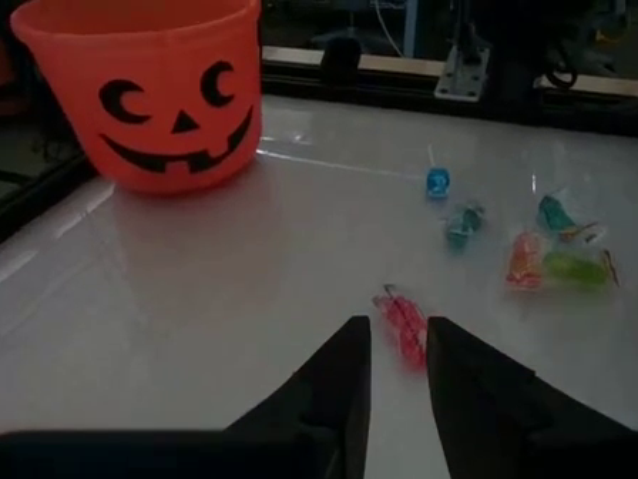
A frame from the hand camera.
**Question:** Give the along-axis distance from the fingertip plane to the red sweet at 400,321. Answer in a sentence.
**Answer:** The approach depth from the fingertips to the red sweet at 400,321 is about 15.4 cm.

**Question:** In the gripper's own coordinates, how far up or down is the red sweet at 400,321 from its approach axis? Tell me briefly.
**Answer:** You'd move 7.4 cm down.

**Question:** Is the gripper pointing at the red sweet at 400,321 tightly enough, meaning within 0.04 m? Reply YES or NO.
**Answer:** NO

